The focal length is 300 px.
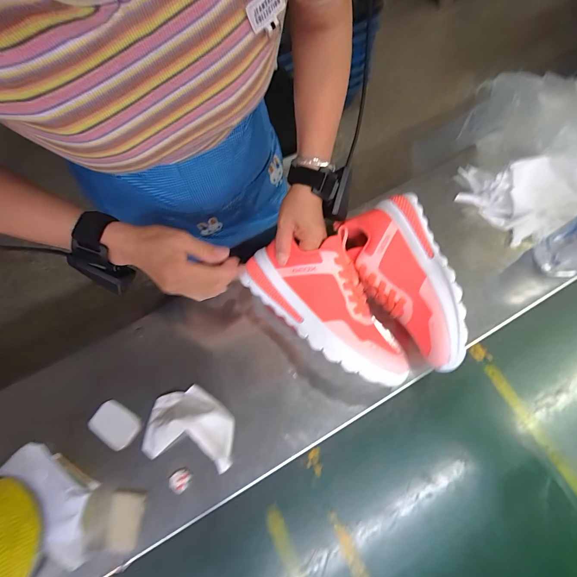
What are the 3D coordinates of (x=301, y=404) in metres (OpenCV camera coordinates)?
(0.017, 0.149, 0.388)

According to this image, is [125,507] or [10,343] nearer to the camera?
[125,507]

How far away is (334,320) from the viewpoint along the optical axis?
337 mm

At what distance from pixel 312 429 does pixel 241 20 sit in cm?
40.5

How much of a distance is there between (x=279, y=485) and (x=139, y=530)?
166mm

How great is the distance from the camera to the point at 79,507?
354mm

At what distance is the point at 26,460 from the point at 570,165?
2.702 ft

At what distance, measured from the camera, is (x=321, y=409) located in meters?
0.383

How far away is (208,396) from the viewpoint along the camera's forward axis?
1.296ft

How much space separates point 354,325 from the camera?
0.337 meters

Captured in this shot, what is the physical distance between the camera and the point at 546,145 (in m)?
0.461

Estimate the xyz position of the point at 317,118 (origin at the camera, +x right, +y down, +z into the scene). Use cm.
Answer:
(3.3, -19.7, 34.9)

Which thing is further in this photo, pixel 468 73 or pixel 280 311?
pixel 468 73

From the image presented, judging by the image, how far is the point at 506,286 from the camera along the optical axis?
0.471m

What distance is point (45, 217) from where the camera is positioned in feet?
0.994

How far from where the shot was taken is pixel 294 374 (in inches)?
15.62

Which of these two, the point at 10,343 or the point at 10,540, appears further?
the point at 10,343

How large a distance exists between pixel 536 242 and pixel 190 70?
20.17 inches

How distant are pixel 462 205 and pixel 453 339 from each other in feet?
0.932

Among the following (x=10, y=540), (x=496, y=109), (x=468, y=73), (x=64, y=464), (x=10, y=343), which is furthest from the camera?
(x=468, y=73)

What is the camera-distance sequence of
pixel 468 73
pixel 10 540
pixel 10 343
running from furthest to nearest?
pixel 468 73, pixel 10 343, pixel 10 540

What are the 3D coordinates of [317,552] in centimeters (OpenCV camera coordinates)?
(3.5, 31.4, 35.9)

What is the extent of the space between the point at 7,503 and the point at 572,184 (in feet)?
2.669
